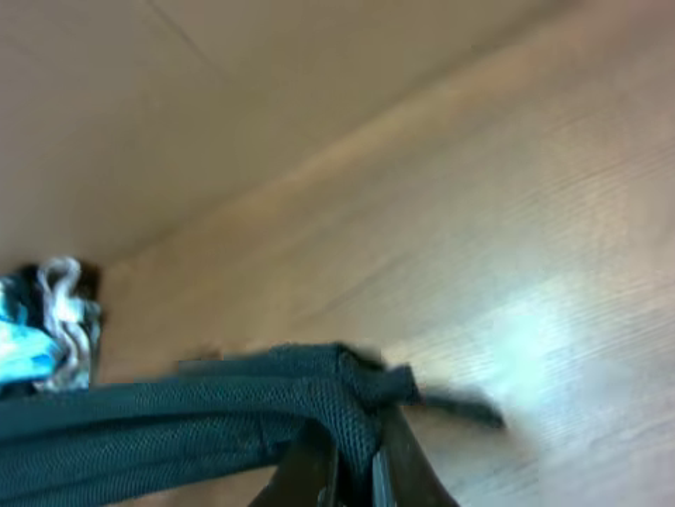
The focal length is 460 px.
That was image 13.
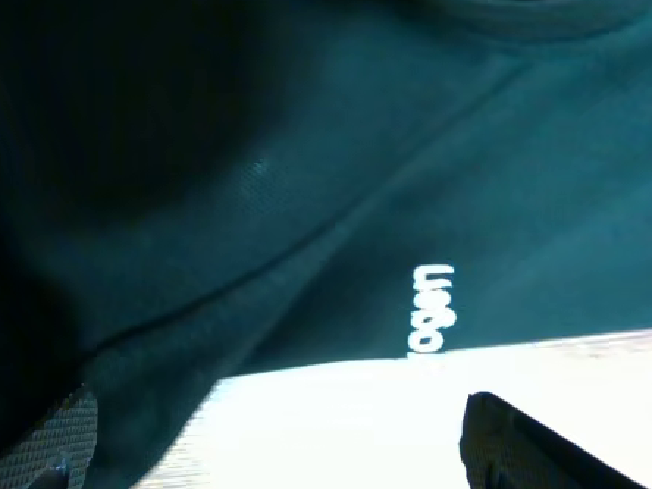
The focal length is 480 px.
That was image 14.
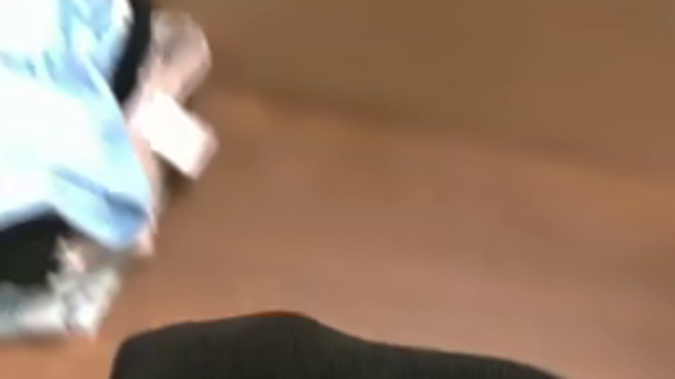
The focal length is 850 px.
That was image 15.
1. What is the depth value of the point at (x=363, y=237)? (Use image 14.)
0.140 m
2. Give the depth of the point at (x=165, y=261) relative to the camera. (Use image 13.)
0.851 m
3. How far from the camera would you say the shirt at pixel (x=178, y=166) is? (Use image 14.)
0.118 m
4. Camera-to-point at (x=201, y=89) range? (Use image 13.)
0.615 m
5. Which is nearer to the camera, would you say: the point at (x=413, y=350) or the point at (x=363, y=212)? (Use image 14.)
the point at (x=363, y=212)
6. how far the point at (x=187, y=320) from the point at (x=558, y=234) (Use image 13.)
0.580 m
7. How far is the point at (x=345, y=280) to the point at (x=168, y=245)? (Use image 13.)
0.387 m
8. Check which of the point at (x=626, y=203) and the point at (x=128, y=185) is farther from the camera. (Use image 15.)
the point at (x=626, y=203)
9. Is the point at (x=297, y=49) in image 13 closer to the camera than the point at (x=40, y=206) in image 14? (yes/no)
no
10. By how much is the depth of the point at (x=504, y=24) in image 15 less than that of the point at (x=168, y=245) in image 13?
0.211 m
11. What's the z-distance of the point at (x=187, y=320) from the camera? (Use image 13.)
0.768 m
